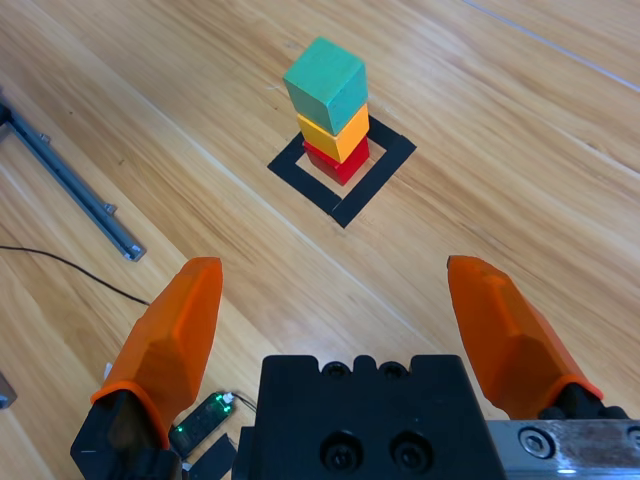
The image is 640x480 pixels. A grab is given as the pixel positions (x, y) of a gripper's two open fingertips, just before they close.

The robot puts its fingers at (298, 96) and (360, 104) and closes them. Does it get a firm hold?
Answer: No

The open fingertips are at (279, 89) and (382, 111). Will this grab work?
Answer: Yes

